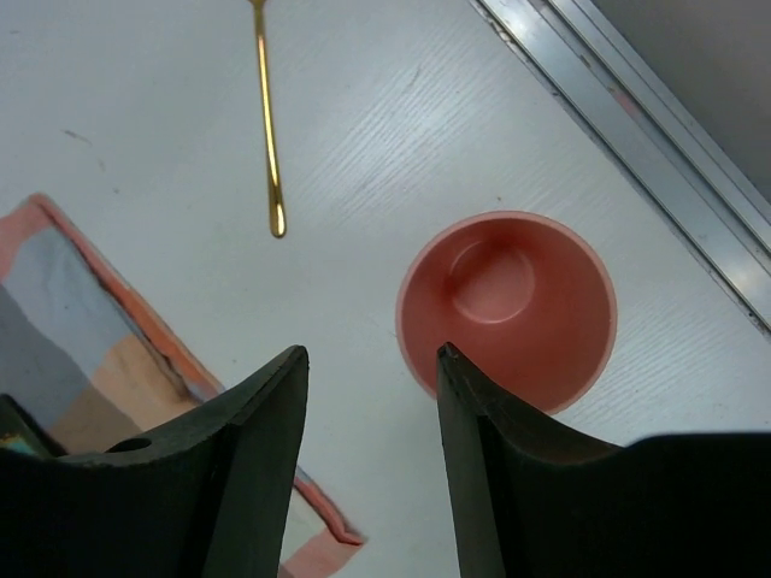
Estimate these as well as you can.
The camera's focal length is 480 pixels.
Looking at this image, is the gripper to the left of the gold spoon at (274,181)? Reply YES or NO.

NO.

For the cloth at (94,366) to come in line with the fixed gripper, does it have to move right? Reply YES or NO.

YES.

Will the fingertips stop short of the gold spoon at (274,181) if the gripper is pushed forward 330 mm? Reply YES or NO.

NO.

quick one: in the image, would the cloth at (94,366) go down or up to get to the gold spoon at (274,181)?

up

